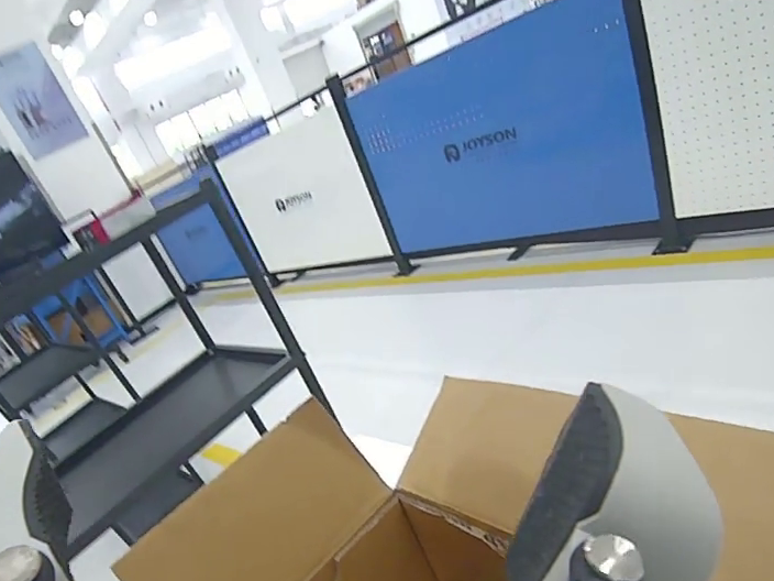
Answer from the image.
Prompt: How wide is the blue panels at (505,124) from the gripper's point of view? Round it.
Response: 1.0 m.

